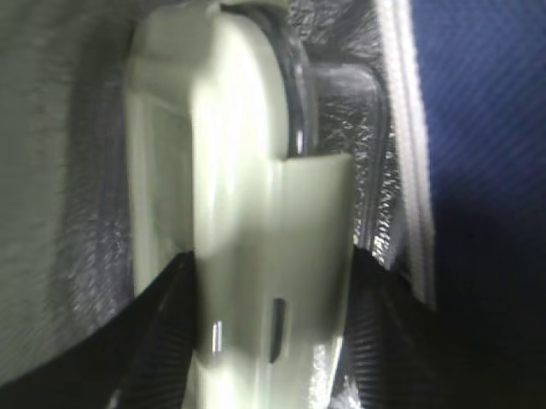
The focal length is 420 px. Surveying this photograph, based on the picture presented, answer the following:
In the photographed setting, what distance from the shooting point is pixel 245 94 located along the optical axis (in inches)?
3.45

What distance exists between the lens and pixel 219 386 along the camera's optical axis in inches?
4.26

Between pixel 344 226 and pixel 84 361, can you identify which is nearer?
pixel 84 361

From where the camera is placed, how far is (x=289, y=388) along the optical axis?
10.8 centimetres

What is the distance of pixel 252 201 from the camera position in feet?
0.30

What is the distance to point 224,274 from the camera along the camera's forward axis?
0.10m

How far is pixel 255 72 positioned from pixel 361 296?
56 millimetres

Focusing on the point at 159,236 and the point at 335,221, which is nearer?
the point at 335,221

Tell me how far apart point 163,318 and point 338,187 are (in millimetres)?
45

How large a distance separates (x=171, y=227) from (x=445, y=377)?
3.61 inches

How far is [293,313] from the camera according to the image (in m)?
0.10

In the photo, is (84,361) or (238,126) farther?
(238,126)

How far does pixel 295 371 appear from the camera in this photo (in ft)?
0.35

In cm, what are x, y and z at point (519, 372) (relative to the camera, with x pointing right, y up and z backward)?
(3.7, -2.8, -6.3)

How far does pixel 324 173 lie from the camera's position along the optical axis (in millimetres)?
89

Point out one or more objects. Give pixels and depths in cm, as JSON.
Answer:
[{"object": "lunch box", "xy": [248, 196], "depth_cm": 9.2}]

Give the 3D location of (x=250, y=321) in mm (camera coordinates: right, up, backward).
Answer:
(-6, -32, -100)
